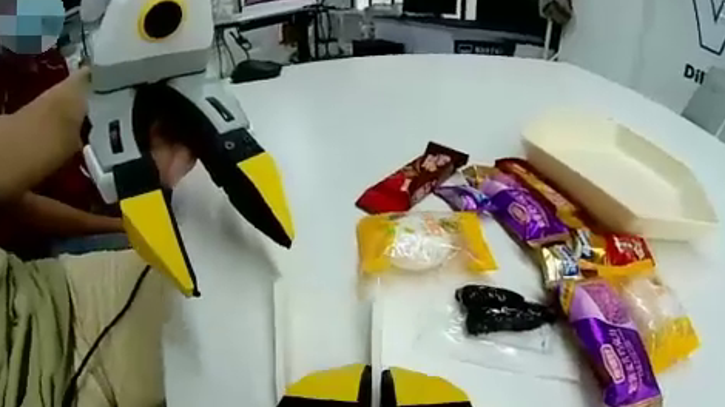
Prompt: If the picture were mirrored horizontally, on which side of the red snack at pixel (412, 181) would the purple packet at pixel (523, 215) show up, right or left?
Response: left

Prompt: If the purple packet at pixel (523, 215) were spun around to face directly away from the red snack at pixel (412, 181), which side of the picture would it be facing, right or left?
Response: right

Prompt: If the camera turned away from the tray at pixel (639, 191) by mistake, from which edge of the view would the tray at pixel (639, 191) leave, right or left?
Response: right

